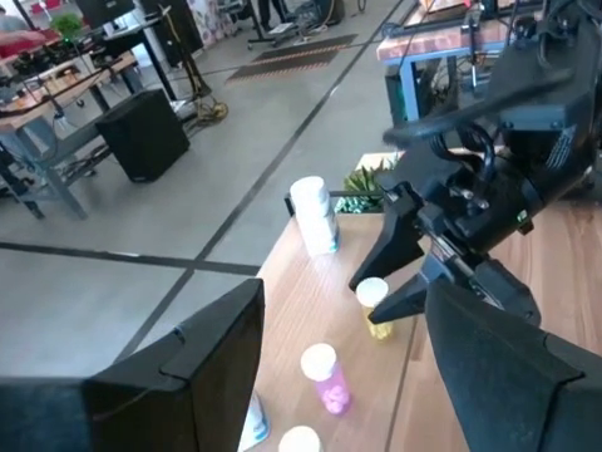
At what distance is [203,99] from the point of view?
15.475ft

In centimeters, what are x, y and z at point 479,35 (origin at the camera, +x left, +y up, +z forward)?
(-64.5, 68.6, 143.7)

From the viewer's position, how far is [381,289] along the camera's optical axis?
1.110 ft

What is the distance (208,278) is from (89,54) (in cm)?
290.2

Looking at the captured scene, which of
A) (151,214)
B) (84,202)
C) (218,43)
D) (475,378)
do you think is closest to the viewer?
(475,378)

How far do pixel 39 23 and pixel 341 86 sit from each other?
2.939 meters

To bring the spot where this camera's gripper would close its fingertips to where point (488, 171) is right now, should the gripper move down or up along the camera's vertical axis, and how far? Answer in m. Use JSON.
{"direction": "up", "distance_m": 0.058}

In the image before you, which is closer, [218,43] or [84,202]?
[84,202]

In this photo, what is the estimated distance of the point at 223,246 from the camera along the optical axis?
7.926ft

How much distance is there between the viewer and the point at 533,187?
10.66 inches

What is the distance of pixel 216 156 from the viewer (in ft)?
11.659

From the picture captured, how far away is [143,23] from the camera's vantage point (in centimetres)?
429.0

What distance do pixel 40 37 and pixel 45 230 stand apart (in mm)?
1841

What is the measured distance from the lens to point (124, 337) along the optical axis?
2014mm

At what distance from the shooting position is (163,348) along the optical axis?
68 mm

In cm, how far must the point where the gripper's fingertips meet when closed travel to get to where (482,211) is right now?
21.2

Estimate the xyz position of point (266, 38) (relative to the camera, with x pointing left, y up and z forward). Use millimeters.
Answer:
(500, 2746, 5971)

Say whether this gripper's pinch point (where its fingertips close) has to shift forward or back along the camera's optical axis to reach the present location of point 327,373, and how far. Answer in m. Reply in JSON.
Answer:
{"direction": "forward", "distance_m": 0.183}

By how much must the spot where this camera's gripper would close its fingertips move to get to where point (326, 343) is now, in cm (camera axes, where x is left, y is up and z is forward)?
(-1.0, -9.1, 27.4)

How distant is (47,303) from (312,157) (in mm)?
1955

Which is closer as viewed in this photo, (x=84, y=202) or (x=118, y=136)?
(x=118, y=136)

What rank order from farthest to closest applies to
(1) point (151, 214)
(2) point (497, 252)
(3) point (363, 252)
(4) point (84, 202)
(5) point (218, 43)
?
(5) point (218, 43) > (4) point (84, 202) > (1) point (151, 214) > (2) point (497, 252) > (3) point (363, 252)

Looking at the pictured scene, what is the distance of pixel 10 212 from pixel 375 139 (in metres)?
3.437

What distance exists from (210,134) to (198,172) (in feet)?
2.466

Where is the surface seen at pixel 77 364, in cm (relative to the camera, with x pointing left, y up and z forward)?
(106.5, -66.0, 195.4)

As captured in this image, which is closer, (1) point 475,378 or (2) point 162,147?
(1) point 475,378

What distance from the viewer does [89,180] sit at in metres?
3.987
